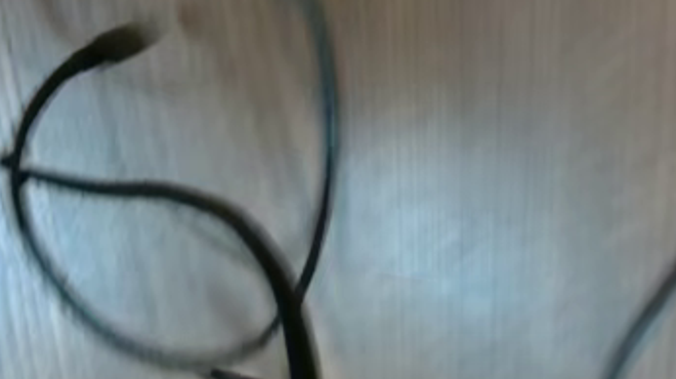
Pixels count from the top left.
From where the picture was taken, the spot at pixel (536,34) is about 248 mm away.
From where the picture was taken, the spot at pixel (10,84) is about 257 mm away.
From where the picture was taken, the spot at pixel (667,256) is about 268 mm away.
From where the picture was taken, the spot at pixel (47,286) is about 278 mm away.
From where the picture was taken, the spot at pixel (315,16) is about 248 mm away.
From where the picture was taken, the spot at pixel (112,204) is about 268 mm away.
